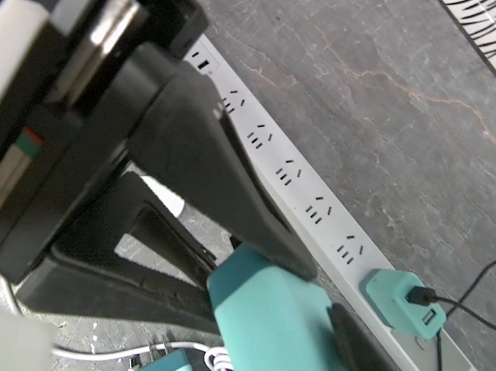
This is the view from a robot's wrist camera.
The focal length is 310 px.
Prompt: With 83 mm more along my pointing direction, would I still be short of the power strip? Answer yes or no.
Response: yes

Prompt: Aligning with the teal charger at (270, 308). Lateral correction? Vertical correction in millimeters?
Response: right: 15 mm, up: 14 mm

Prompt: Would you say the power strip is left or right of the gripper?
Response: right

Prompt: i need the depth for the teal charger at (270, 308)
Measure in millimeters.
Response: 89 mm

